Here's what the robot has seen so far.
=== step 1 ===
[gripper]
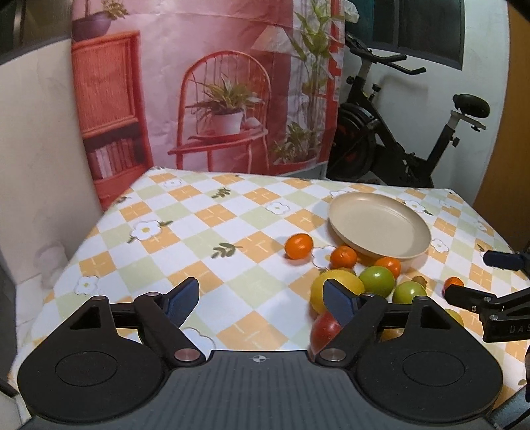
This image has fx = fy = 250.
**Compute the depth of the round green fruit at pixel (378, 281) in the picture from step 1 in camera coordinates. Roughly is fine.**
11 in

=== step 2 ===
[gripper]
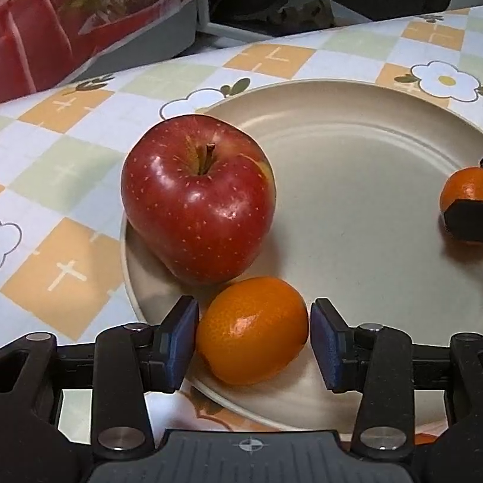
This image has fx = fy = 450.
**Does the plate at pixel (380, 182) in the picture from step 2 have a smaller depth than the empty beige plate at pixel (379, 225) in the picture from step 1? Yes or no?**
Yes

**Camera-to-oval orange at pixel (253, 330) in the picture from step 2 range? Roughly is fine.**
5 in

